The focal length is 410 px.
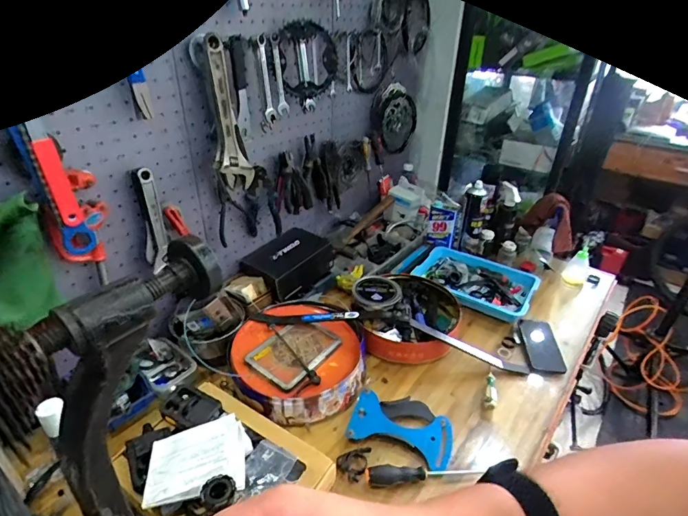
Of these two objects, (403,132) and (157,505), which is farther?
(403,132)

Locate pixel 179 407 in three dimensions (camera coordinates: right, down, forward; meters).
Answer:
(-0.305, 0.278, 0.765)

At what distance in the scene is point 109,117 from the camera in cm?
71.4

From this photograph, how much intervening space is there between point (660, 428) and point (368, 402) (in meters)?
1.796

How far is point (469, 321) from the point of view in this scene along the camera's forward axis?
1.096 meters

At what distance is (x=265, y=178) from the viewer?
98.4cm

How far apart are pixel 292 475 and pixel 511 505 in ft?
1.751

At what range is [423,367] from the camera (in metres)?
0.948

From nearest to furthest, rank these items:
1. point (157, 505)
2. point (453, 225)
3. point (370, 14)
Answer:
point (157, 505) < point (370, 14) < point (453, 225)

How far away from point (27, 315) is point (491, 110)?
1.235 meters

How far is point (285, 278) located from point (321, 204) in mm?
294

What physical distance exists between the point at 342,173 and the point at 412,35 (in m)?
0.453

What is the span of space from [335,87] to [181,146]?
450 mm

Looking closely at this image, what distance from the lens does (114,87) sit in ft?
2.307

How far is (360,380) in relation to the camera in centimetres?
87.6

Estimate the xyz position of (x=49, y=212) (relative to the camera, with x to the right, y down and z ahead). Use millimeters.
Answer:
(-479, -73, 670)

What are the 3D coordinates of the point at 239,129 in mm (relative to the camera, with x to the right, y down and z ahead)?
(-223, -275, 882)

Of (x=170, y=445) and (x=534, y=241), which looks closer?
(x=170, y=445)

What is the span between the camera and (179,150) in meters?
0.834

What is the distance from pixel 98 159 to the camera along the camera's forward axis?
2.382 feet

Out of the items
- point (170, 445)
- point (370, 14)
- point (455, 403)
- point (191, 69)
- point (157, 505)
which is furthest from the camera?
point (370, 14)

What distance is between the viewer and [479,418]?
0.846 m

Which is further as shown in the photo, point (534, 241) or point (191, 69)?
point (534, 241)
